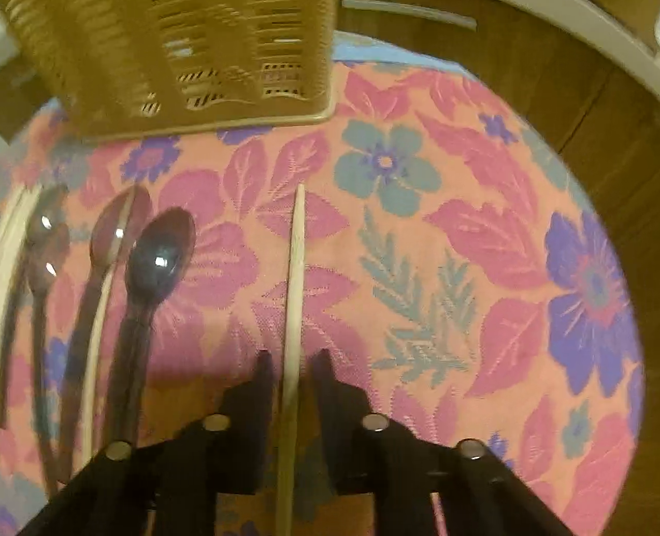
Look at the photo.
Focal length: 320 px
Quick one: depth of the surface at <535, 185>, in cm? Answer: That's 17.2 centimeters.
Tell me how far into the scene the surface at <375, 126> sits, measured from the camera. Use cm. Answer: 17.9 centimeters or so.
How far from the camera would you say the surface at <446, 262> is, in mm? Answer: Depth: 148 millimeters.
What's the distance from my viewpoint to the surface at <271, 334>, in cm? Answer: Approximately 13.1 centimeters.
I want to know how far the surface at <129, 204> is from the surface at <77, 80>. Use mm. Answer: roughly 91 millimeters
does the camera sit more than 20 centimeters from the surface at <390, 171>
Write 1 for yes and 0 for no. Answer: 0
